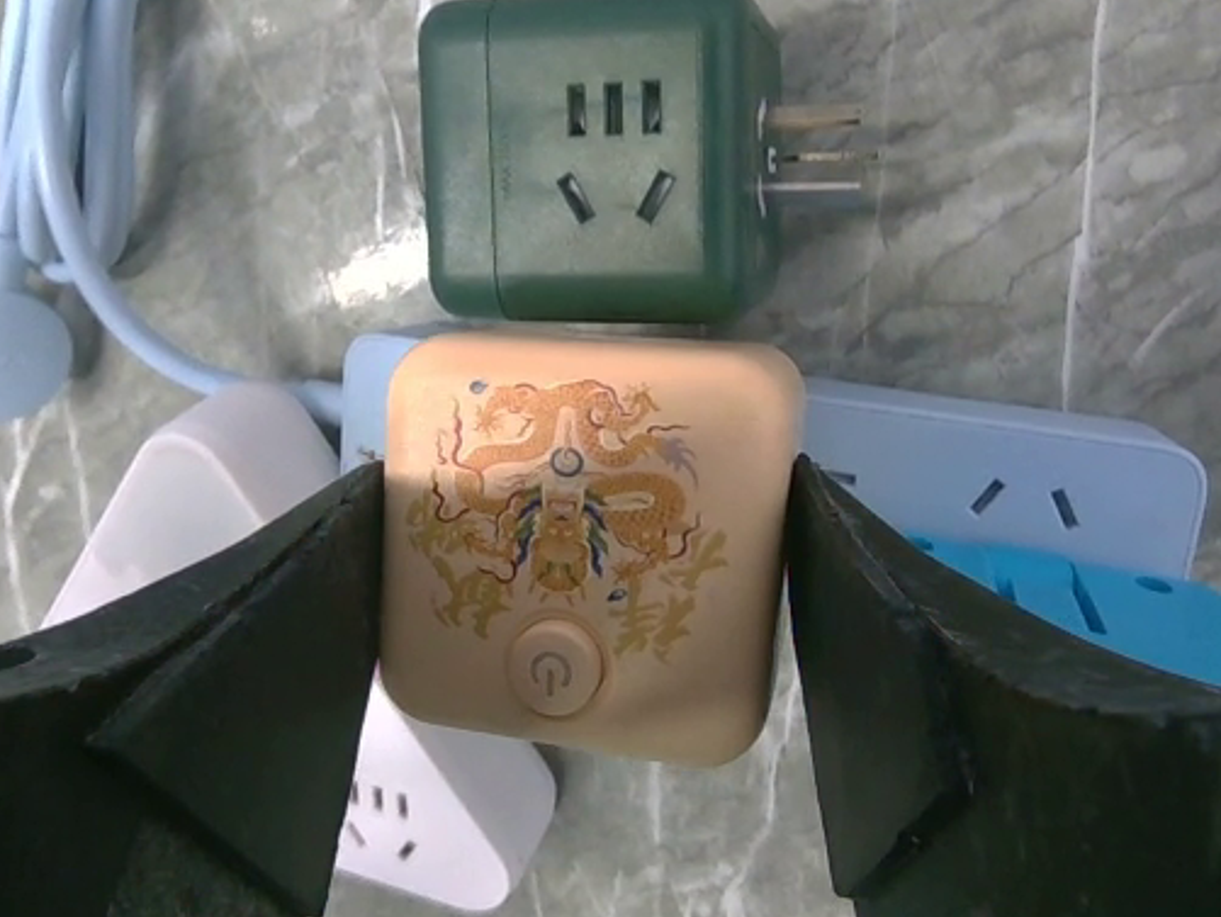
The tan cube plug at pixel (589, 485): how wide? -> Width-wise, the tan cube plug at pixel (589, 485) comes in at 5.4 cm.
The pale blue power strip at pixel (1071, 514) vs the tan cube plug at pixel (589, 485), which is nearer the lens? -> Measured from the camera, the closer of the pale blue power strip at pixel (1071, 514) and the tan cube plug at pixel (589, 485) is the tan cube plug.
